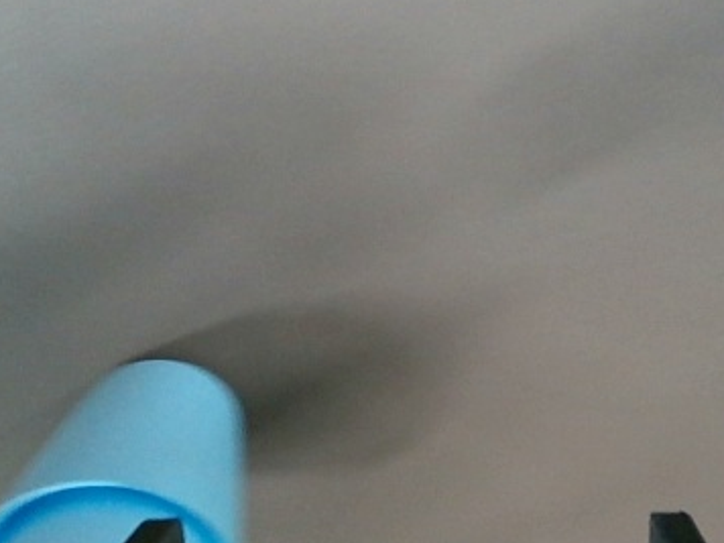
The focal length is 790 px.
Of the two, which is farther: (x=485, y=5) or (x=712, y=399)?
(x=712, y=399)

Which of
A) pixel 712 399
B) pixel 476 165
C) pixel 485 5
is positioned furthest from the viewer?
pixel 712 399

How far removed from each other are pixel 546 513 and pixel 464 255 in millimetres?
136

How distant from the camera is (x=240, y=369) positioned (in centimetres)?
31.3

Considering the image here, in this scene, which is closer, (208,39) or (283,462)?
(208,39)

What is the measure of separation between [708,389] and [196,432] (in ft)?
0.686

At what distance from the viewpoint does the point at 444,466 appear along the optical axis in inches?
13.30

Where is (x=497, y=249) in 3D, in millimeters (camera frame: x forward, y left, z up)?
(293, -51, 8)

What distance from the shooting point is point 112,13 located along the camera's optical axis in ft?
0.843

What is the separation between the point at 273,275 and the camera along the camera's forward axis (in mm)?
297

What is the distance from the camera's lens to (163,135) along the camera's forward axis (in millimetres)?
274

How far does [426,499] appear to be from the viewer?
34.5 cm

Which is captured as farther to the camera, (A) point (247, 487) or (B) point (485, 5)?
(A) point (247, 487)

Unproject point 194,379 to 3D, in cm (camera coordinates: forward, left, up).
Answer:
(29.7, 5.9, -3.9)

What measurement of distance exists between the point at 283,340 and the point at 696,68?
183 mm

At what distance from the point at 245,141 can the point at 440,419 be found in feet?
0.453

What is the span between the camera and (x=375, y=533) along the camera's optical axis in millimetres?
353

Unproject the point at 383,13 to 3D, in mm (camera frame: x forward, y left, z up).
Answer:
(256, -7, 85)

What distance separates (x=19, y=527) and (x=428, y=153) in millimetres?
165

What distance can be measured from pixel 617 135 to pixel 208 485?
179 mm

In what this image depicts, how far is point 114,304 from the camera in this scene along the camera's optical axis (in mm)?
300

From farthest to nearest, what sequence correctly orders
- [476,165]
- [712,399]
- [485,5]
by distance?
[712,399], [476,165], [485,5]

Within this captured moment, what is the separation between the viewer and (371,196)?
0.284 meters
